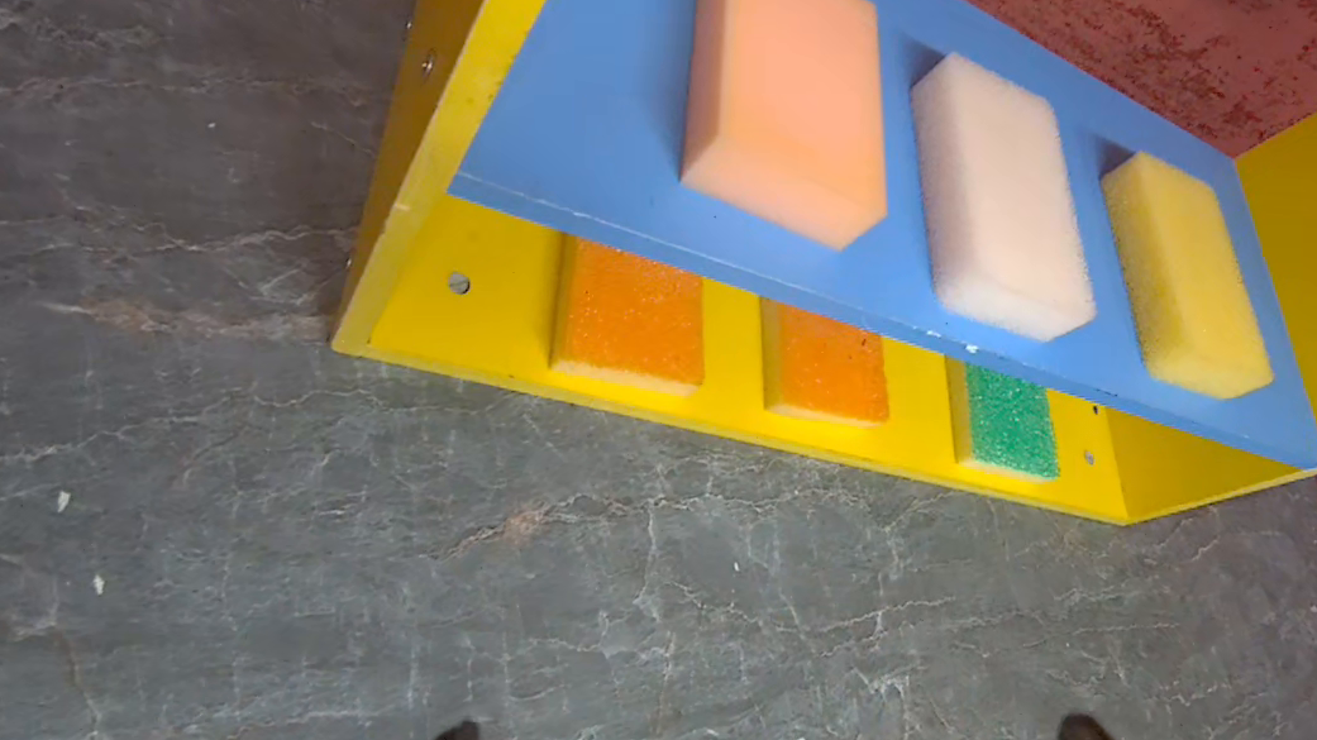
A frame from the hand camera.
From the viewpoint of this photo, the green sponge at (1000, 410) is 51.8 centimeters away.
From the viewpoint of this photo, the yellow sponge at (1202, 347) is 40.5 centimeters away.
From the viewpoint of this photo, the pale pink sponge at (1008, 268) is 34.0 centimeters away.
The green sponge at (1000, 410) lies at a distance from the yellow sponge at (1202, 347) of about 13.8 centimeters.
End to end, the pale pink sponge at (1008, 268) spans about 11.8 centimeters.
